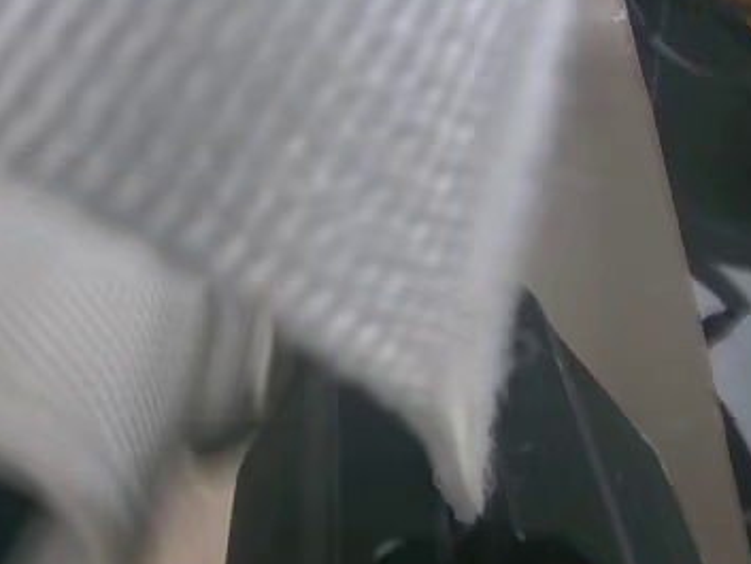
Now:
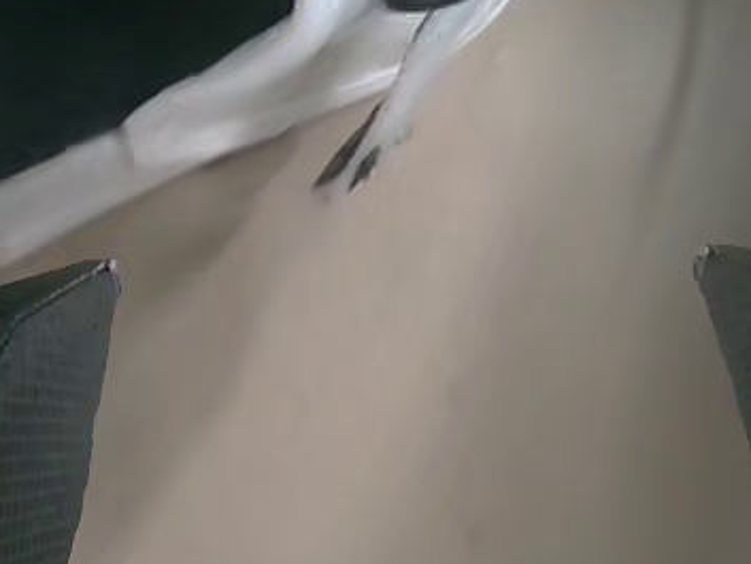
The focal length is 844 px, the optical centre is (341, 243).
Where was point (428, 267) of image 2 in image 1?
out of view
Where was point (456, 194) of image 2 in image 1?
hidden
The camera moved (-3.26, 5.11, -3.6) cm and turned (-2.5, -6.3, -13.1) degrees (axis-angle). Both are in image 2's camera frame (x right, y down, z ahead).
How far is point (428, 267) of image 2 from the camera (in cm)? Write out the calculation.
In image 1: out of view, so can't triangulate
Depth ≈ 16.8 cm
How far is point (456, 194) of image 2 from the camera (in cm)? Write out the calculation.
In image 1: hidden, so can't triangulate
Depth ≈ 18.1 cm
